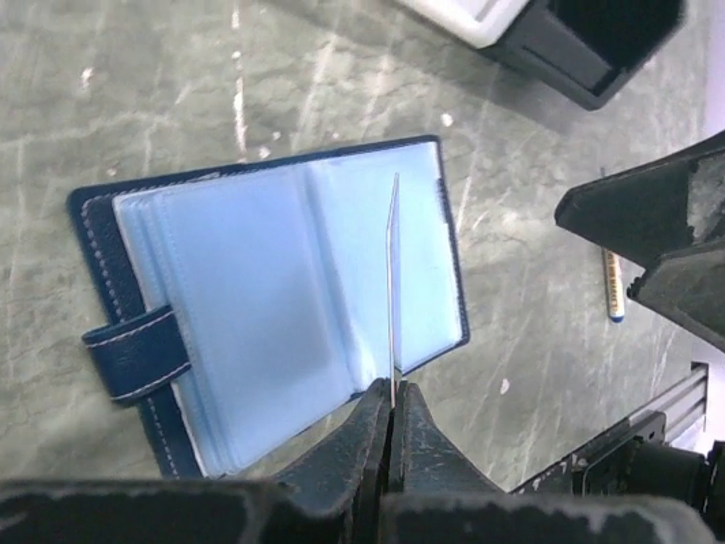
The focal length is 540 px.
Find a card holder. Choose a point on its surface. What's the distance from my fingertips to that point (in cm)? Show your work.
Where the fingertips would meet: pixel (424, 398), depth ~ 14.9 cm
Card holder: pixel (262, 258), depth ~ 18.3 cm
Ahead = object depth - fingertip depth = 18.3 - 14.9 = 3.4 cm
Right of the fingertips ~ -5.5 cm
Down from the fingertips ~ -4.4 cm
Straight-line distance = sqrt(ahead**2 + right**2 + down**2) = sqrt(3.4**2 + (-5.5)**2 + (-4.4)**2) = 7.8 cm
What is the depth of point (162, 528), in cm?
3.2
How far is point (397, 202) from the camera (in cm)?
22.9
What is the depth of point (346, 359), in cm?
21.7
